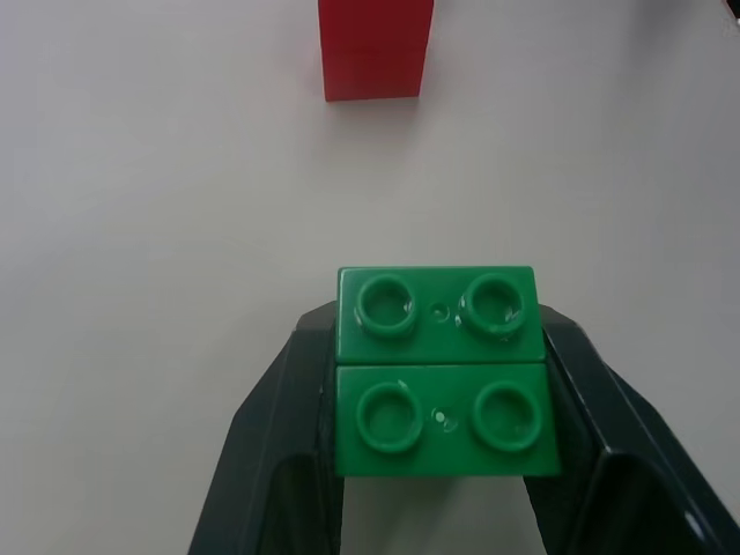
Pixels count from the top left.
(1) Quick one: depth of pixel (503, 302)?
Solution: 7.7 cm
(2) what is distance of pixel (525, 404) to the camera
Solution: 6.9 cm
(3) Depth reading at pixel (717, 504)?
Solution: 5.6 cm
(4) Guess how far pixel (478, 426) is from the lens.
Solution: 6.7 cm
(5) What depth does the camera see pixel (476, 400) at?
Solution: 6.9 cm
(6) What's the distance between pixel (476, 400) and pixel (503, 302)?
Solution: 1.8 cm
